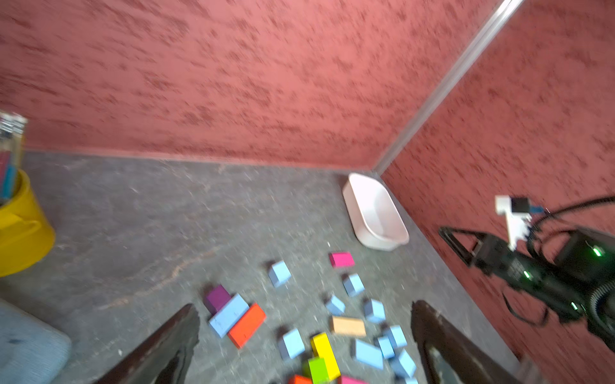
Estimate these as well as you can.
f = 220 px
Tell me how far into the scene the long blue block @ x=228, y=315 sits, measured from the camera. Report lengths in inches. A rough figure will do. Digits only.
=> 14
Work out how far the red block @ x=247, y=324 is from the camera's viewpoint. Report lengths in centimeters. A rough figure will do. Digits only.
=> 36
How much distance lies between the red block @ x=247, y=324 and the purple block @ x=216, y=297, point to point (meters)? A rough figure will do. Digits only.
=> 0.07
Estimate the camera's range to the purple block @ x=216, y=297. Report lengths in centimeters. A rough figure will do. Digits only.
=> 35
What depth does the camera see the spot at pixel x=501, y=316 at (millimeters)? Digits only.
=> 667
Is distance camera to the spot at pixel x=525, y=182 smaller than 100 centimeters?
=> yes
